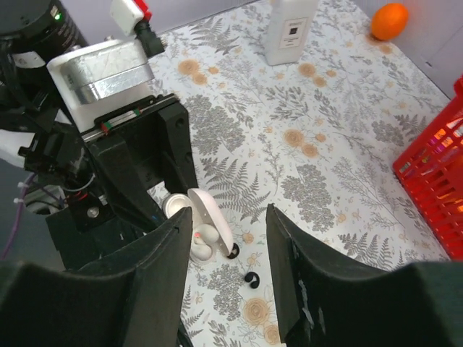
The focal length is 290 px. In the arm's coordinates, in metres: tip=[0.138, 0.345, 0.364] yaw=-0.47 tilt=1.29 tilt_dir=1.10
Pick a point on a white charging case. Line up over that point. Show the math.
White charging case: at (206, 211)
Spot straight below the gripper: (227, 246)
Error right in the picture: about -0.017 m
Error up in the picture: about 0.025 m
Picture right, in the arm's axes = (cos(yaw), sin(yaw)) = (cos(-0.47), sin(-0.47)) = (0.892, -0.453)
Picture up, in the arm's axes = (-sin(yaw), cos(yaw)) = (0.453, 0.892)
Move = error right * picture right + error up * picture up = -0.017 * (0.892, -0.453) + 0.025 * (0.453, 0.892) = (-0.004, 0.030) m
Goal = tip + move = (0.138, 0.345) + (-0.004, 0.030) = (0.134, 0.375) m
Length of the move = sqrt((-0.004)^2 + 0.030^2) = 0.030 m
Lined up before moving (within 0.02 m)? 0.030 >= 0.02, so no
